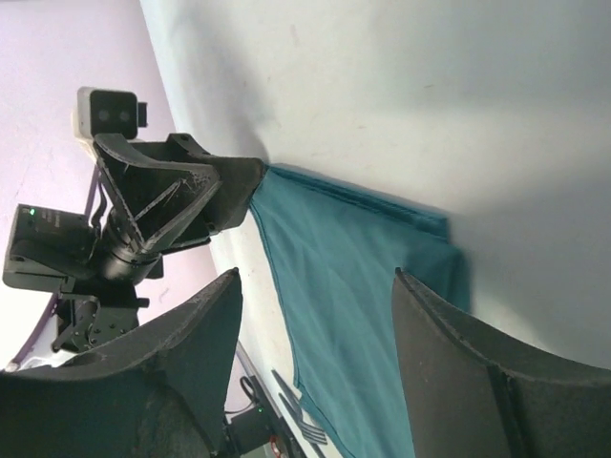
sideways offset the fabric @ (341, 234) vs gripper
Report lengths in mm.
12 mm to the right, more or less.

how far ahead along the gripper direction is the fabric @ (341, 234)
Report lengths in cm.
Still 5 cm.

